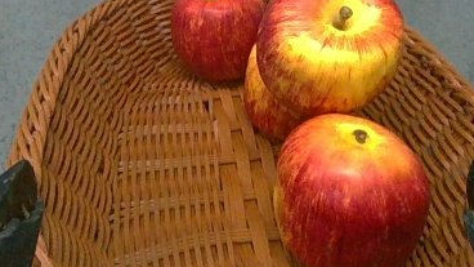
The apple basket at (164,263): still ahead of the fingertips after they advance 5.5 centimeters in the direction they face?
Yep.
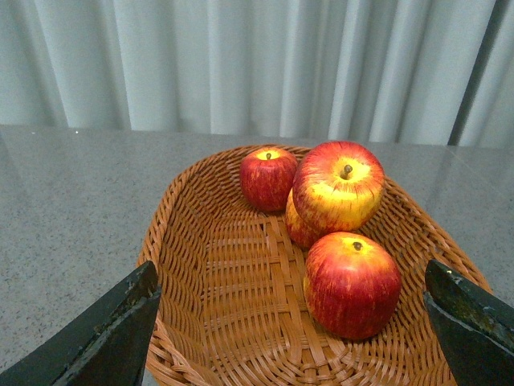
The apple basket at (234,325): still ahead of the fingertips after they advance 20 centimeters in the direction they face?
Nope.
